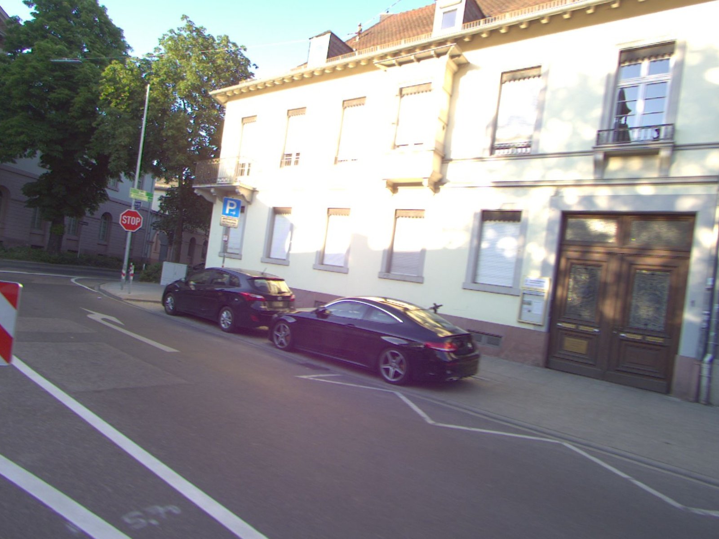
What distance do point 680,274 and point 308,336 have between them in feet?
25.8

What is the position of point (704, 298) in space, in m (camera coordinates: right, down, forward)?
(6.84, 0.56, 9.18)

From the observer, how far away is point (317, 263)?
1510 centimetres

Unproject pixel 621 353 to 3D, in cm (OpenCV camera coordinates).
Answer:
(577, 179, 1009)

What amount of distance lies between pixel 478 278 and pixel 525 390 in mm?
4223

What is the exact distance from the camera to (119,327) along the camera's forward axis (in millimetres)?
8836

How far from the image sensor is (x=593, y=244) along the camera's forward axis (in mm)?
10615

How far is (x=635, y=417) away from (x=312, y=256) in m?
10.4

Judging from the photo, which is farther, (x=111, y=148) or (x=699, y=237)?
(x=111, y=148)

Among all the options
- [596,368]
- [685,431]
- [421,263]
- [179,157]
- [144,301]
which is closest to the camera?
[685,431]

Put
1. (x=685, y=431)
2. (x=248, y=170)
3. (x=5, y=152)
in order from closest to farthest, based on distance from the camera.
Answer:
(x=685, y=431) < (x=248, y=170) < (x=5, y=152)

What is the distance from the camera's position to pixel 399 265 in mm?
13500

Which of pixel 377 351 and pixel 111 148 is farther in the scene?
pixel 111 148

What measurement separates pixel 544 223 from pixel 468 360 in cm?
512

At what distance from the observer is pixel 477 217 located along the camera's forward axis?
39.5 feet

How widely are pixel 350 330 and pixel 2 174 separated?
32.5 m

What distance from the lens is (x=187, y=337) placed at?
889 cm

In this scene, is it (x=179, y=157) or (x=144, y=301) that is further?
(x=179, y=157)

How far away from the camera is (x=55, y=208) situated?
2621cm

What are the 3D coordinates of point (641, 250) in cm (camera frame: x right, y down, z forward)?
(618, -39, 1010)

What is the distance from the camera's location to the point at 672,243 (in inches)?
386

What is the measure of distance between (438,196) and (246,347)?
22.7ft

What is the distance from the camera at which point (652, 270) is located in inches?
392
